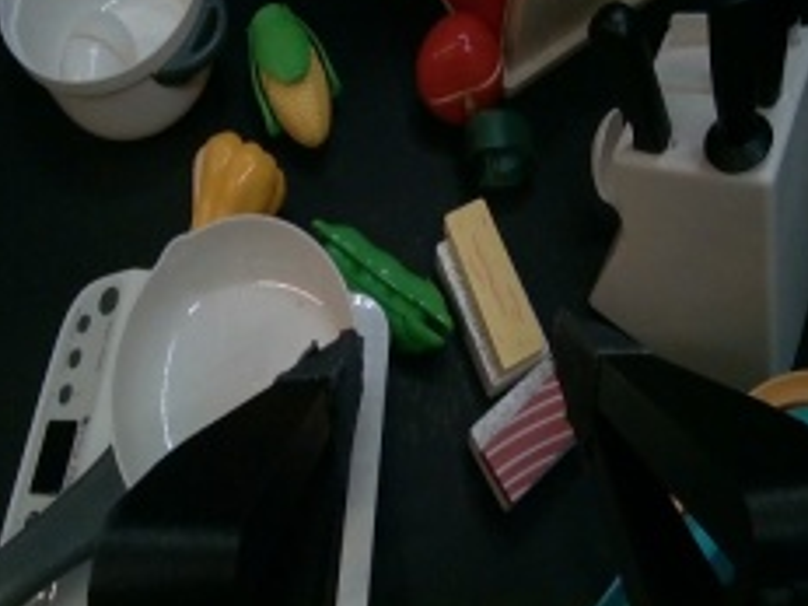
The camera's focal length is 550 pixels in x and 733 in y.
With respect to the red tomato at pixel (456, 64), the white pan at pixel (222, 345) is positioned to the left in the frame.
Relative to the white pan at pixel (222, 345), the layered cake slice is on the right in the image.
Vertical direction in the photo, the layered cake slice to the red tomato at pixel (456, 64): up.
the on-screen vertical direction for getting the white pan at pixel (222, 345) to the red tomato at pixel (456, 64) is up
